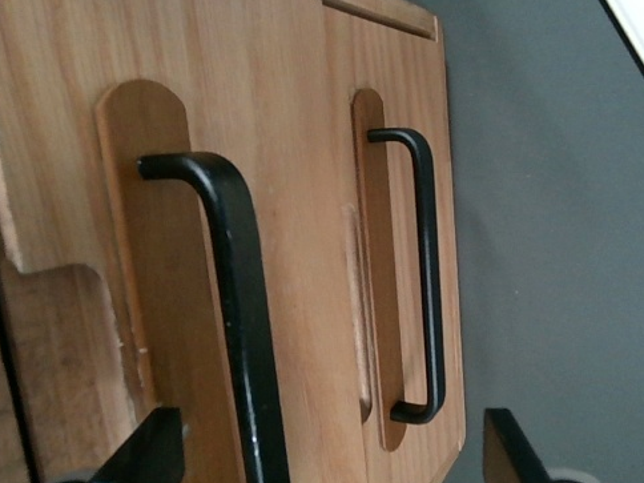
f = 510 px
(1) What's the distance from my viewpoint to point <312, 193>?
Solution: 23.4cm
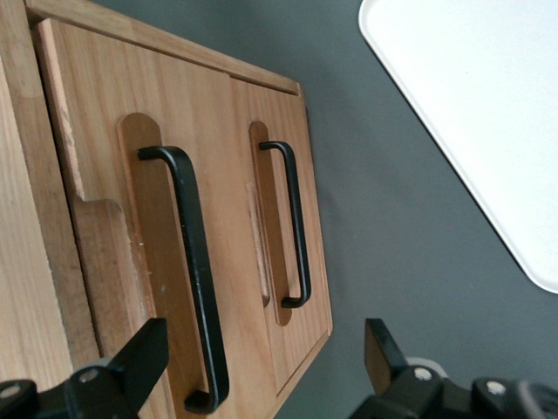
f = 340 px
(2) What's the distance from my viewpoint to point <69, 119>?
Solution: 16.8cm
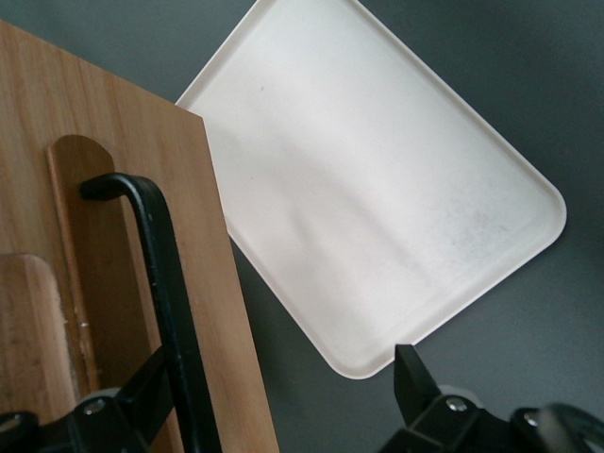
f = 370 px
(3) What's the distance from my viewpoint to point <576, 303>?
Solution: 31.3cm
